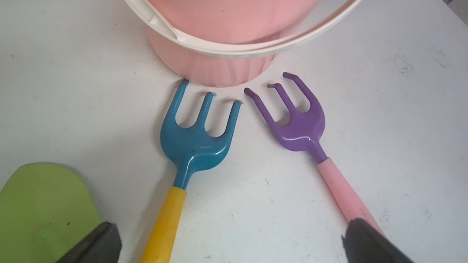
What is the depth gap between the gripper fingertips and the bucket near (x=225, y=0), along the approach direction only?
A: 5.7 cm B: 17.4 cm C: 9.9 cm D: 3.2 cm
C: 9.9 cm

Where along the depth axis is the fork near (x=300, y=133), counting from the camera?
A: 45.1 cm B: 27.0 cm C: 75.6 cm
B: 27.0 cm

Need the vertical delta between the gripper's pointing axis and the bucket near (x=225, y=0) in gripper coordinates.
A: down 7.1 cm B: up 7.1 cm
B: up 7.1 cm

With respect to the gripper, is the fork near (x=300, y=133) located on the left or on the right?
A: left B: right
B: right

